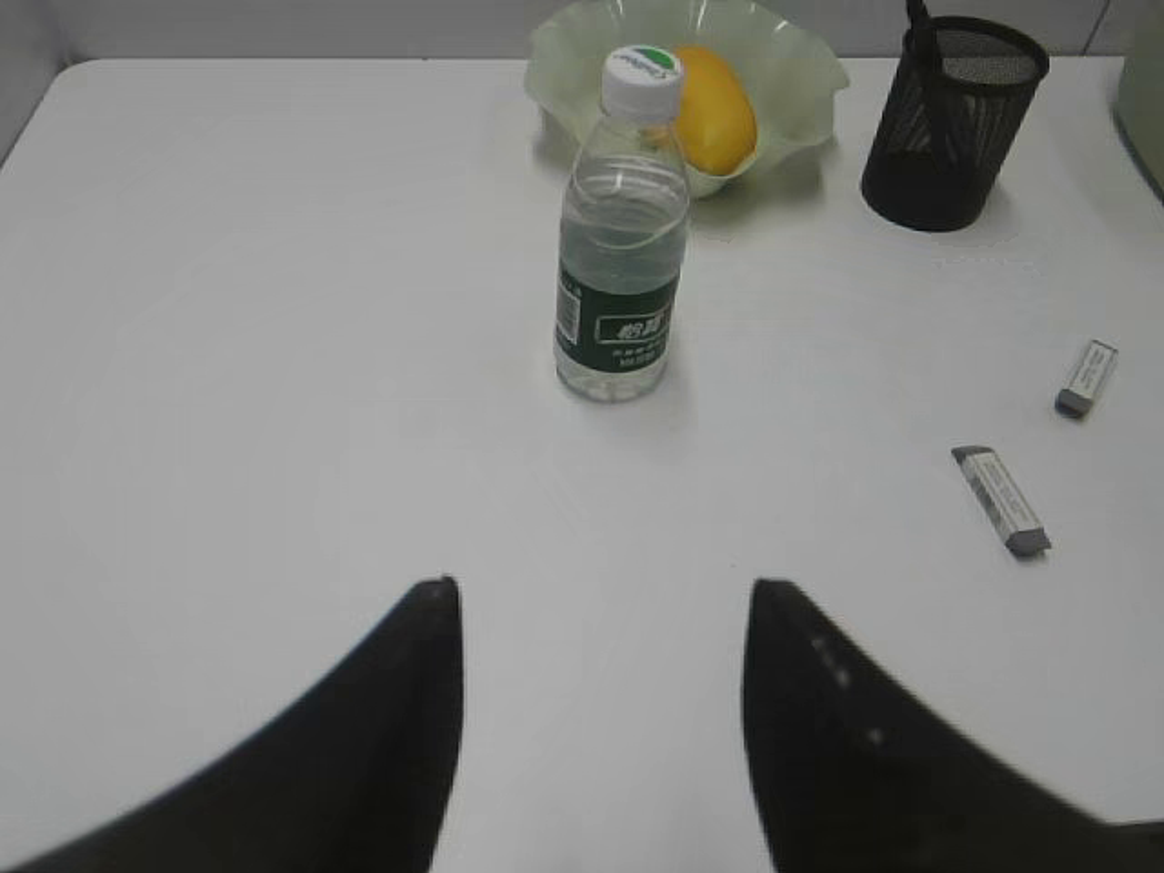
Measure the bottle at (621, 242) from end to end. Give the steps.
Real span ~ 17.2 cm
Opposite edges: (609, 401), (638, 46)
Span in pixels = sqrt((638 - 609)**2 + (401 - 46)**2) = 356 px
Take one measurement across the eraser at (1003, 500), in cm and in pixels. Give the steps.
Real span ~ 5.8 cm
Opposite edges: (971, 447), (1034, 553)
Span in pixels = sqrt((1034 - 971)**2 + (553 - 447)**2) = 123 px
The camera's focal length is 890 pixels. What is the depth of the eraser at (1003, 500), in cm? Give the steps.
Distance from the camera = focal length * real span / span in pixels = 890 * 5.8 / 123 = 42.0 cm
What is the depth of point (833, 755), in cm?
8.2
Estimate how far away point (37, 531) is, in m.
0.394
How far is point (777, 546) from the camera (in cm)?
40.8
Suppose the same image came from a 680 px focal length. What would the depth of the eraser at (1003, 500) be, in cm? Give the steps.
Distance from the camera = focal length * real span / span in pixels = 680 * 5.8 / 123 = 32.1 cm
